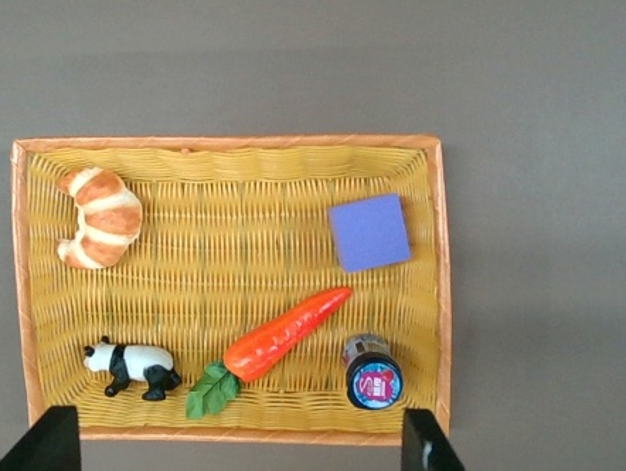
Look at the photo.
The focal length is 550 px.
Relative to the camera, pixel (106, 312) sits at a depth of 55.7 cm.
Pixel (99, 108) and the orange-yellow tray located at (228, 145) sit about 16.2 cm from each other.
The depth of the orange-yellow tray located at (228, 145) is 49.2 cm.
